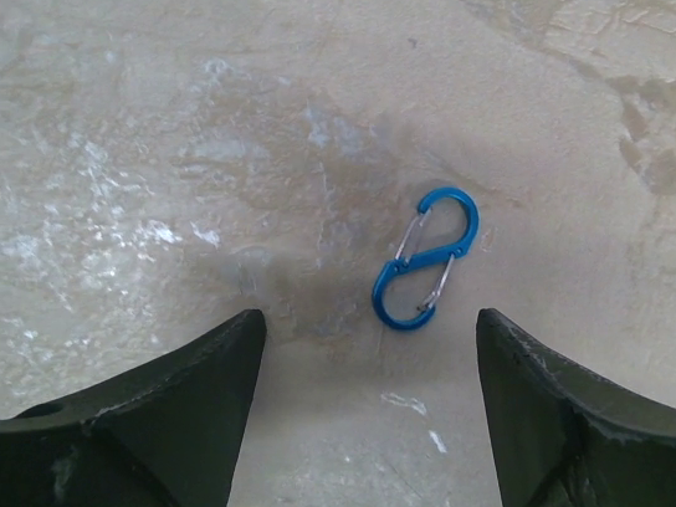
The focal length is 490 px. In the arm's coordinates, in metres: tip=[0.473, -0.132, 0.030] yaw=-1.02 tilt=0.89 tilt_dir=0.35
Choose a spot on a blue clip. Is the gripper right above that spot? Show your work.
Blue clip: pixel (425, 259)
Going straight down, the gripper lands at: (360, 315)
Offset right in the image ~ 0.022 m
Offset up in the image ~ 0.018 m
Image right, in the arm's axes = (cos(yaw), sin(yaw)) = (cos(-1.02), sin(-1.02)) = (0.523, -0.852)
Image up, in the arm's axes = (-sin(yaw), cos(yaw)) = (0.852, 0.523)
Move = offset right * image right + offset up * image up = 0.022 * (0.523, -0.852) + 0.018 * (0.852, 0.523) = (0.027, -0.009) m
New position = tip + move = (0.473, -0.132) + (0.027, -0.009) = (0.500, -0.141) m
Length of the move = sqrt(0.027**2 + (-0.009)**2) = 0.028 m
Lined up (within 0.02 m)? 0.028 >= 0.02, so no
